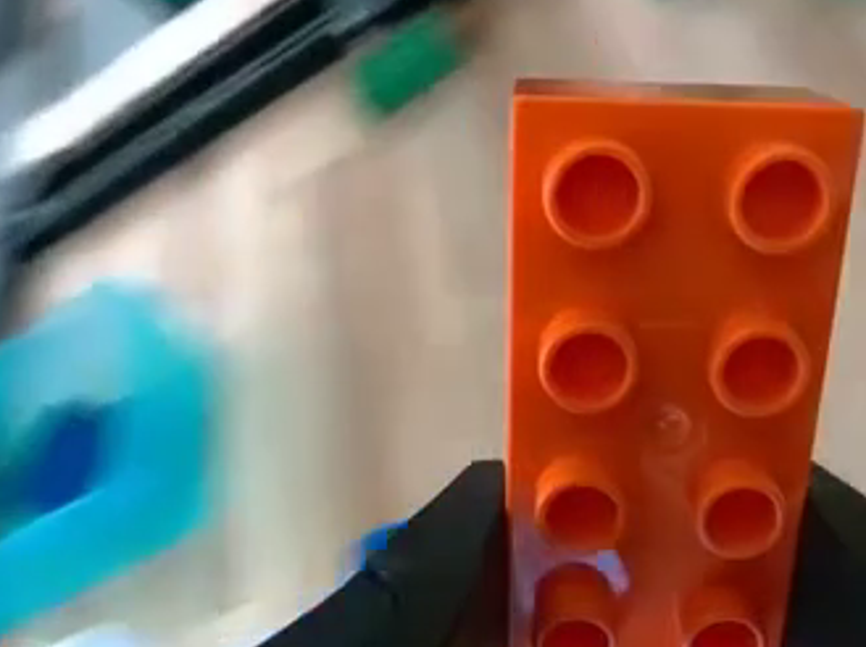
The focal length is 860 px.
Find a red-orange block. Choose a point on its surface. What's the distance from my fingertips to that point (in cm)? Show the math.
Where the fingertips would meet: pixel (640, 506), depth ~ 11.0 cm
Red-orange block: pixel (685, 377), depth ~ 8.2 cm
Forward = object depth - fingertip depth = 8.2 - 11.0 = -2.8 cm
Right of the fingertips ~ 0.2 cm
Down from the fingertips ~ -1.7 cm
Straight-line distance = sqrt(forward**2 + right**2 + down**2) = sqrt((-2.8)**2 + 0.2**2 + (-1.7)**2) = 3.3 cm
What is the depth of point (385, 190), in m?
0.45
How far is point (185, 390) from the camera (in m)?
0.41
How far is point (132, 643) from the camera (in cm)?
38.7
